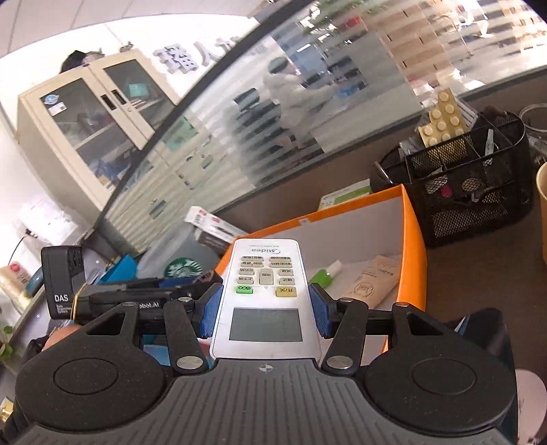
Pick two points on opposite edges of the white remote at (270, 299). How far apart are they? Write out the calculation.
Real size ≈ 4.0 cm
Edges: (221, 298), (310, 300)
Apparent size = √((310 − 221)² + (300 − 298)²) = 89 px
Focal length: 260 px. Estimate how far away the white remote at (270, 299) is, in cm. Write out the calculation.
Depth = focal length × real size / apparent size = 260 × 4.0 / 89 = 11.7 cm
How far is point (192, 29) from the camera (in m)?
2.33
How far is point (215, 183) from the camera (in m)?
0.53
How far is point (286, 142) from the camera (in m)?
0.40
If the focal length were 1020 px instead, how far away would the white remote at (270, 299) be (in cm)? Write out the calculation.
Depth = focal length × real size / apparent size = 1020 × 4.0 / 89 = 45.8 cm
